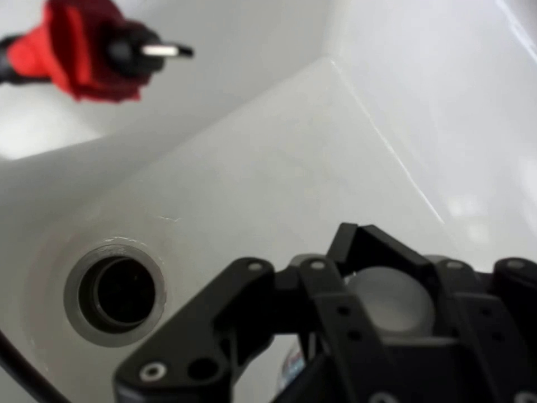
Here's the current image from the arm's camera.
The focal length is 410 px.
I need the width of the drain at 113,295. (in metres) 0.113
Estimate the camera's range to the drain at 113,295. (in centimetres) 46.4
